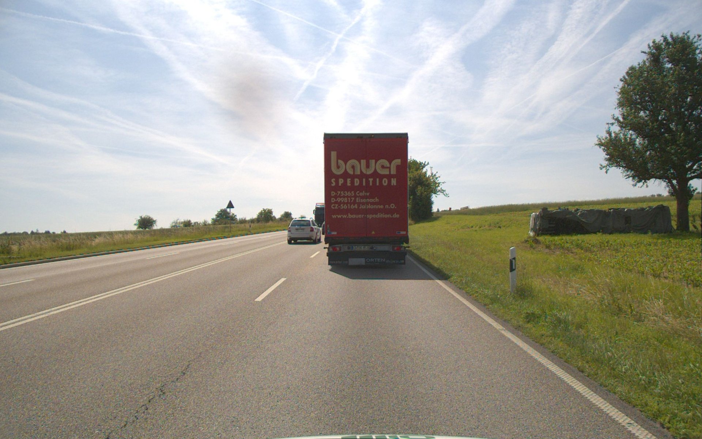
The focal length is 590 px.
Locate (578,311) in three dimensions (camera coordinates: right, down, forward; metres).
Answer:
(3.37, 1.38, 8.98)

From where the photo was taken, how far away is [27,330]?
8213 mm

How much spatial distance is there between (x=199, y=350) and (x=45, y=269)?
1457cm

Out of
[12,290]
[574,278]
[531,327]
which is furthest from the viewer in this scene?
[574,278]

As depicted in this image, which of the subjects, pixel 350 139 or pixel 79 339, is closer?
pixel 79 339

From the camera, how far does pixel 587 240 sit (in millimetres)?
31705

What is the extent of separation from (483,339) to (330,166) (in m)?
10.6

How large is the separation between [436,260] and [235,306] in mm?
10690

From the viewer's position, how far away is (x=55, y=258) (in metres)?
22.8

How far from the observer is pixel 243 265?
62.3 feet

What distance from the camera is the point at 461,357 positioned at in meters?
6.49

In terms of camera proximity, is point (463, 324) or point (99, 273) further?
point (99, 273)

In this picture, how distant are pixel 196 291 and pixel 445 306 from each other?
5.23m

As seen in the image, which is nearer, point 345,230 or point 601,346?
point 601,346

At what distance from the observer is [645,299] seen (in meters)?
12.0

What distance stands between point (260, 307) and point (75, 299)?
3.92m

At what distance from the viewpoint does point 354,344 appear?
720 centimetres

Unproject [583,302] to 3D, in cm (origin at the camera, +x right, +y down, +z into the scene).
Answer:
(393, 143, 1024)

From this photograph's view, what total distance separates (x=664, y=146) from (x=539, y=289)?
2900 cm

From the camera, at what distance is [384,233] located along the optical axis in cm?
1751

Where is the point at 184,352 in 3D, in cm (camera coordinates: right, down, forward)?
(-197, 148, 676)

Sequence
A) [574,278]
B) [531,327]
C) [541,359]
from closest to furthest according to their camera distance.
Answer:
[541,359] → [531,327] → [574,278]

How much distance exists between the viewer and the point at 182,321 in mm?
8867
